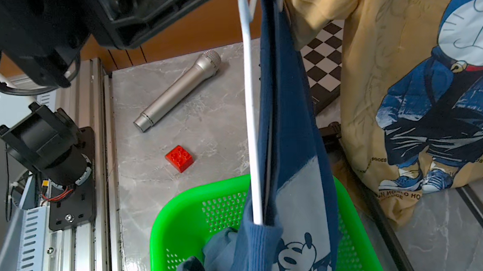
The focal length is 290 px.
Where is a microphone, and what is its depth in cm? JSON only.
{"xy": [202, 71], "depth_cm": 61.8}
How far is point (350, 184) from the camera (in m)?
0.498
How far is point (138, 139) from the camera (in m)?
0.567
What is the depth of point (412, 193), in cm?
46.4
